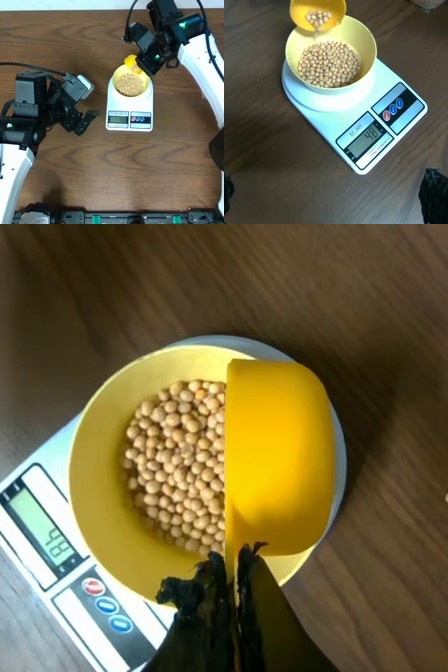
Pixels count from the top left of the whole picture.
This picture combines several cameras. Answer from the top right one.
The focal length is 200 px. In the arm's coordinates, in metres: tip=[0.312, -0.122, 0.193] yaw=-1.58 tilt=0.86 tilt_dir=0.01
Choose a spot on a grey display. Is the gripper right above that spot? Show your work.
Grey display: at (366, 142)
Spot straight below the gripper: (328, 193)
Offset right in the image ≈ 0.053 m
Offset up in the image ≈ 0.066 m
Image right, in the arm's axes = (cos(yaw), sin(yaw)) = (cos(-1.58), sin(-1.58)) = (-0.009, -1.000)
Image up, in the arm's axes = (-sin(yaw), cos(yaw)) = (1.000, -0.009)
Move = offset right · image right + offset up · image up = 0.053 · (-0.009, -1.000) + 0.066 · (1.000, -0.009) = (0.066, -0.054) m
New position = tip + move = (0.312, -0.122) + (0.066, -0.054) = (0.378, -0.176) m
Distance to move = √(0.066² + (-0.054)²) = 0.085 m
Lined up (within 0.02 m)? 0.085 ≥ 0.02, so no
